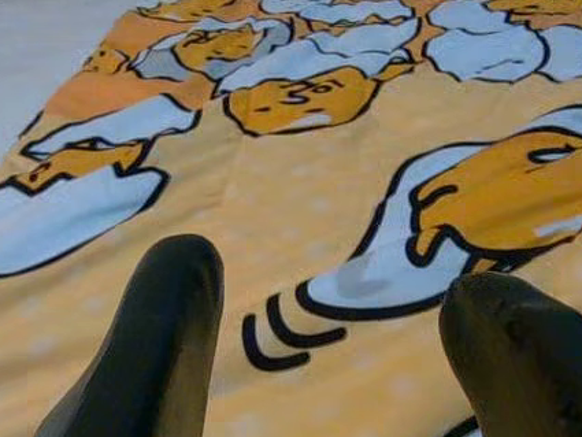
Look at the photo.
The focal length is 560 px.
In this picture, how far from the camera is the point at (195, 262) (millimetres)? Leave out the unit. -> 92
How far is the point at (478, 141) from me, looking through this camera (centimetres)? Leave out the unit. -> 36.3
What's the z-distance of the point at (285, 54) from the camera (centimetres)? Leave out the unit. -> 56.0
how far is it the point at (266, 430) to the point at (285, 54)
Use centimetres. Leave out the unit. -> 43.8
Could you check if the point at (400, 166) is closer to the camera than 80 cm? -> Yes
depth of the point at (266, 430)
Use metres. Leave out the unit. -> 0.191
